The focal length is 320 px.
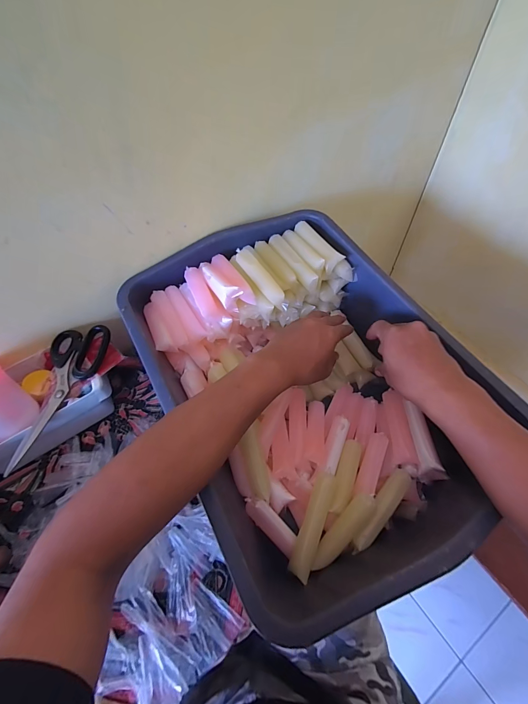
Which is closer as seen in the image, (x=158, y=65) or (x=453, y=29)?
(x=158, y=65)

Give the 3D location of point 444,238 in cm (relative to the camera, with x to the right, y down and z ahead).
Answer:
(46.4, -29.3, 81.7)

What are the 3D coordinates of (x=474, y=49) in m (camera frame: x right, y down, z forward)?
(0.386, -0.554, 0.582)

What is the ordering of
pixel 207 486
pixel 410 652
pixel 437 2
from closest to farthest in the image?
pixel 207 486, pixel 437 2, pixel 410 652

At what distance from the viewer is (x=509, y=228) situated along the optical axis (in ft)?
2.300

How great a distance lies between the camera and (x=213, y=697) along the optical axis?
42.9cm

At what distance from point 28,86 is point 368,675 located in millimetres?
773

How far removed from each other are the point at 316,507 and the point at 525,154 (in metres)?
0.754

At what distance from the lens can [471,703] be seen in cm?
77.6

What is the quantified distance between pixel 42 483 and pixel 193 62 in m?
0.597

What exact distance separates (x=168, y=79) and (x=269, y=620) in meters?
0.576

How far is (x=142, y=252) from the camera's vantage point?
471 mm

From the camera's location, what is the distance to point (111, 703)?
341mm

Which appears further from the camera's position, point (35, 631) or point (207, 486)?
point (207, 486)

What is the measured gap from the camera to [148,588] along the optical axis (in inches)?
15.45

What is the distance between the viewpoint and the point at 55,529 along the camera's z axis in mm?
248

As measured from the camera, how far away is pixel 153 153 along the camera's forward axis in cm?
40.9

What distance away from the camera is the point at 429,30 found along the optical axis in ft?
1.692

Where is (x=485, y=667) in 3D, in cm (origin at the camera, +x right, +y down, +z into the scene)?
(56.2, 79.7, 80.4)

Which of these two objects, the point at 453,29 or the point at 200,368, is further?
the point at 453,29

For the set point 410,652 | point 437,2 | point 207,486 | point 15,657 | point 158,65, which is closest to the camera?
point 15,657

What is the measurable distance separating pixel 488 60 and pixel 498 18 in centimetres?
5.3

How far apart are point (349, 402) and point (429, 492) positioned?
0.526 feet
